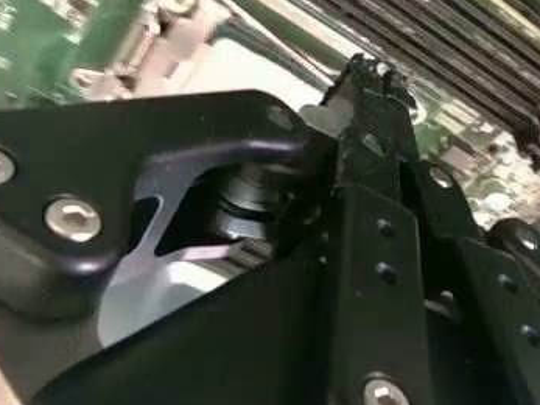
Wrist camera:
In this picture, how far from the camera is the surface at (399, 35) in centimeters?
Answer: 17.5
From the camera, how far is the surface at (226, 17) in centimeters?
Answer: 17.6
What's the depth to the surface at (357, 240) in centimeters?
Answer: 8.6
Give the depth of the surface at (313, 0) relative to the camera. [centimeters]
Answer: 17.3
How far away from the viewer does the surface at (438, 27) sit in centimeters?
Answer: 17.1
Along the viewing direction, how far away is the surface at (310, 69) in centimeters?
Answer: 18.6
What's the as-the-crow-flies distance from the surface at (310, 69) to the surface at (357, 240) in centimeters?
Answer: 11.0
